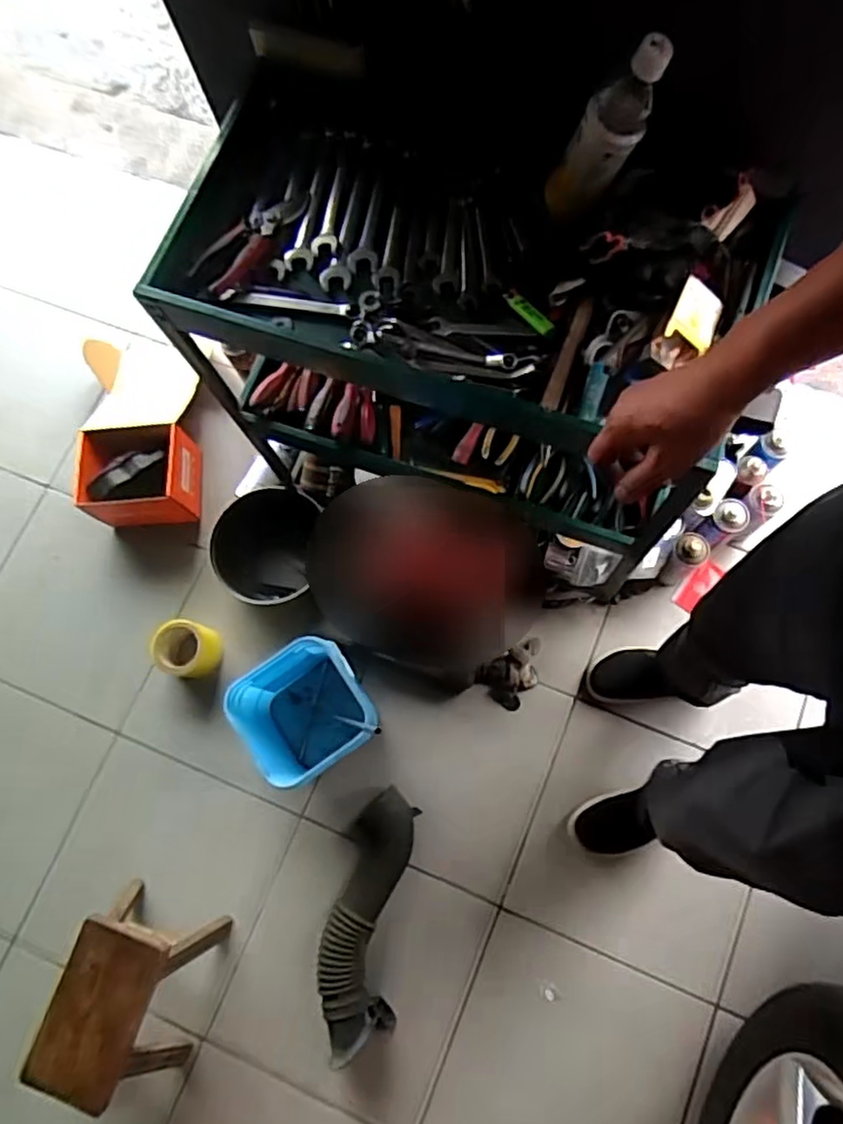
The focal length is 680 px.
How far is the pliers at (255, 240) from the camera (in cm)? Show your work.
Edge pixels: (207, 293), (307, 193)
Actual size across the view: about 16.8 cm
Size in the image = sqrt((307 - 207)^2 + (293 - 193)^2) = 141 px
Depth = focal length * actual size / size in the image = 680 * 16.8 / 141 = 81.0 cm
